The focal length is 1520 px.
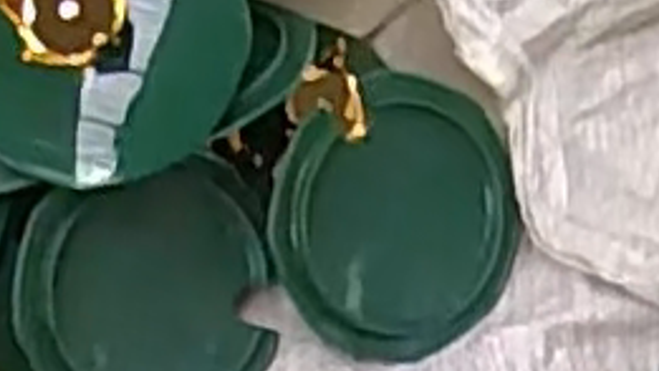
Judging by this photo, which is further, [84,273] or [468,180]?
[468,180]

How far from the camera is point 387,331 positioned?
0.410m

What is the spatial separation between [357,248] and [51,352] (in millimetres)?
85

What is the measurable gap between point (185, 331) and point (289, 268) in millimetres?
32

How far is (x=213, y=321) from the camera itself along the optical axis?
401mm

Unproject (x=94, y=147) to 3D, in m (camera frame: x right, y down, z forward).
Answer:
(-0.066, -0.011, 0.428)

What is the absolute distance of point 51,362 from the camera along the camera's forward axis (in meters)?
0.383

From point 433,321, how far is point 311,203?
49 mm

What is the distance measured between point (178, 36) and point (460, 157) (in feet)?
0.295

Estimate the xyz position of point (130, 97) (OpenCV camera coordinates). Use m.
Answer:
(-0.057, -0.025, 0.434)

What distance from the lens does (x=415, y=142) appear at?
416 mm

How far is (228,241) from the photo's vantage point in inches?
16.03

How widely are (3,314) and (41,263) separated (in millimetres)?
16

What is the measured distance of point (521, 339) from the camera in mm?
414

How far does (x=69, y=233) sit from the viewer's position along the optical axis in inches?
15.04

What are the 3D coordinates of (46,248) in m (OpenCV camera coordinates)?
(-0.071, 0.016, 0.380)

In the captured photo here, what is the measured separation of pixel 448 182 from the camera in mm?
421

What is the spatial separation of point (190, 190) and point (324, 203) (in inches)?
1.40

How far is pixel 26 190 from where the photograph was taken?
0.380 metres

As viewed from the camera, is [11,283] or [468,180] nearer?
[11,283]
